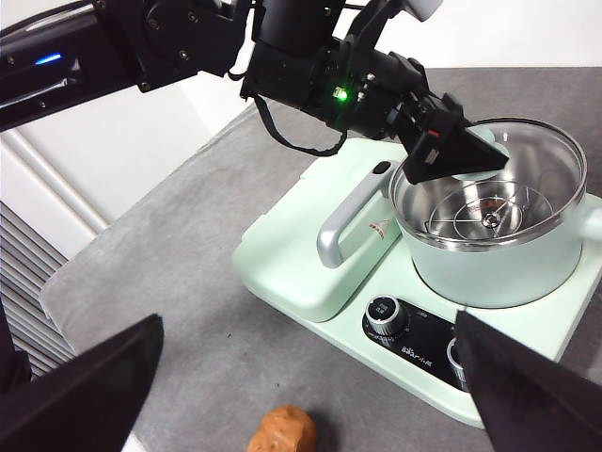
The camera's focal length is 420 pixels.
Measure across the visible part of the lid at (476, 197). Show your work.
Real size: about 15.0 cm
Edges: (414, 234), (574, 141)
Size in pixels = sqrt((574 - 414)^2 + (234 - 141)^2) = 185 px
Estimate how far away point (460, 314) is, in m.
0.122
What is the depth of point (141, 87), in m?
0.292
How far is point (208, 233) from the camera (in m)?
0.733
